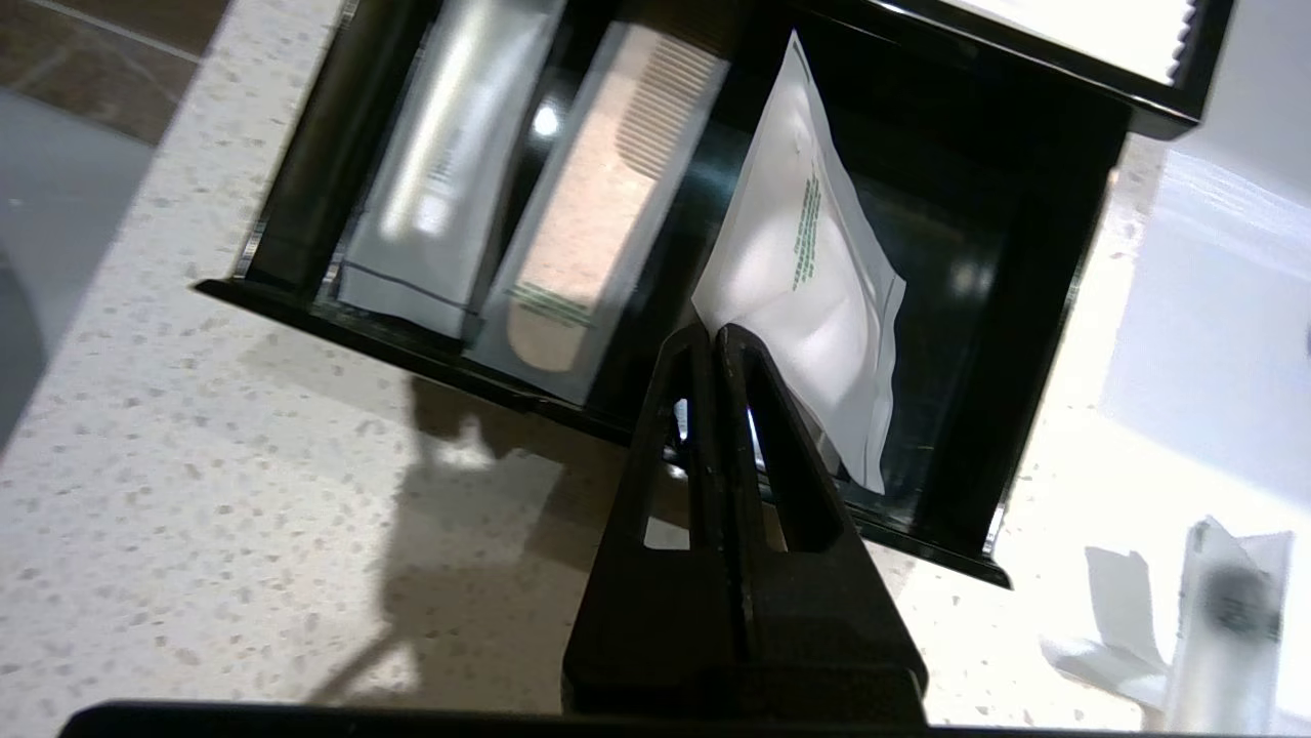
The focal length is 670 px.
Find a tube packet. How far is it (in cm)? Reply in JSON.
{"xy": [429, 175], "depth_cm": 19.3}
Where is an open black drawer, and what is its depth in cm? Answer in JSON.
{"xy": [1034, 338], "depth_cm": 17.7}
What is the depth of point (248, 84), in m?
0.217
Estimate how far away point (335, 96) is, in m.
0.179
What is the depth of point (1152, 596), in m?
0.213
